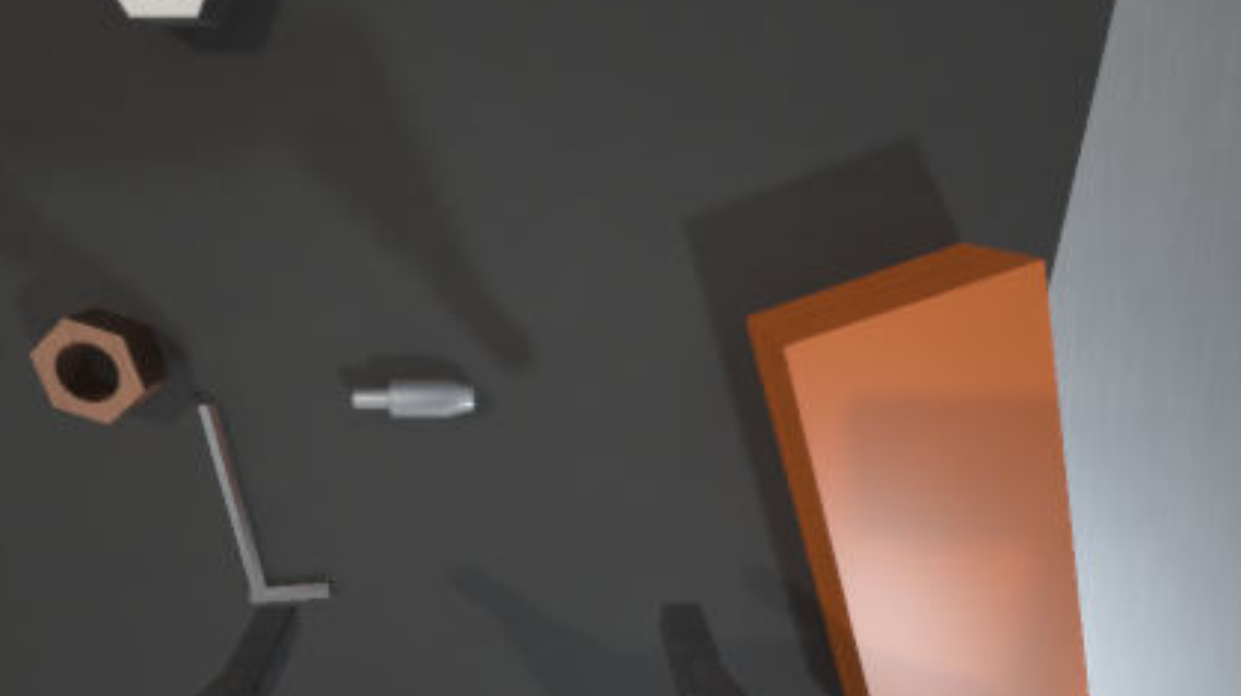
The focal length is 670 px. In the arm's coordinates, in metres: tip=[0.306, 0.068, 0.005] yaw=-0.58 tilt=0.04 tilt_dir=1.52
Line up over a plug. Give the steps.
Plug: at (419, 398)
Where the gripper would land: (494, 499)
Offset right in the picture ≈ -0.019 m
Offset up in the picture ≈ 0.035 m
Picture right, in the arm's axes = (cos(yaw), sin(yaw)) = (cos(-0.58), sin(-0.58)) = (0.836, -0.548)
Picture up, in the arm's axes = (-sin(yaw), cos(yaw)) = (0.548, 0.836)
Move = offset right × picture right + offset up × picture up = -0.019 × (0.836, -0.548) + 0.035 × (0.548, 0.836) = (0.003, 0.040) m
New position = tip + move = (0.306, 0.068) + (0.003, 0.040) = (0.309, 0.108) m
Length of the move = √(0.003² + 0.040²) = 0.040 m
Lined up before moving (within 0.02 m)? 0.040 ≥ 0.02, so no
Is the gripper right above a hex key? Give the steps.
Hex key: at (244, 522)
Where the gripper would land: (494, 499)
Offset right in the picture ≈ -0.076 m
Offset up in the picture ≈ -0.007 m
Picture right, in the arm's axes = (cos(yaw), sin(yaw)) = (cos(-0.58), sin(-0.58)) = (0.836, -0.548)
Picture up, in the arm's axes = (-sin(yaw), cos(yaw)) = (0.548, 0.836)
Move = offset right × picture right + offset up × picture up = -0.076 × (0.836, -0.548) + (-0.007) × (0.548, 0.836) = (-0.067, 0.036) m
New position = tip + move = (0.306, 0.068) + (-0.067, 0.036) = (0.239, 0.104) m
Length of the move = √((-0.067)² + 0.036²) = 0.076 m
Lined up (within 0.02 m)? 0.076 ≥ 0.02, so no
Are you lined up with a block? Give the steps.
Block: at (937, 513)
Where the gripper would land: (494, 499)
Offset right in the picture ≈ 0.112 m
Offset up in the picture ≈ 0.013 m, ignoring height (the point only appears below the landing spot because of the viewpoint)
Picture right, in the arm's axes = (cos(yaw), sin(yaw)) = (cos(-0.58), sin(-0.58)) = (0.836, -0.548)
Picture up, in the arm's axes = (-sin(yaw), cos(yaw)) = (0.548, 0.836)
Move = offset right × picture right + offset up × picture up = 0.112 × (0.836, -0.548) + 0.013 × (0.548, 0.836) = (0.101, -0.051) m
New position = tip + move = (0.306, 0.068) + (0.101, -0.051) = (0.407, 0.017) m
Length of the move = √(0.101² + (-0.051)²) = 0.113 m
Lined up (within 0.02 m)? 0.113 ≥ 0.02, so no
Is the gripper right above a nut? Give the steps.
Nut: at (84, 380)
Where the gripper would land: (494, 499)
Offset right in the picture ≈ -0.113 m
Offset up in the picture ≈ 0.039 m
Picture right, in the arm's axes = (cos(yaw), sin(yaw)) = (cos(-0.58), sin(-0.58)) = (0.836, -0.548)
Picture up, in the arm's axes = (-sin(yaw), cos(yaw)) = (0.548, 0.836)
Move = offset right × picture right + offset up × picture up = -0.113 × (0.836, -0.548) + 0.039 × (0.548, 0.836) = (-0.073, 0.095) m
New position = tip + move = (0.306, 0.068) + (-0.073, 0.095) = (0.233, 0.163) m
Length of the move = √((-0.073)² + 0.095²) = 0.120 m
Lined up (within 0.02 m)? 0.120 ≥ 0.02, so no
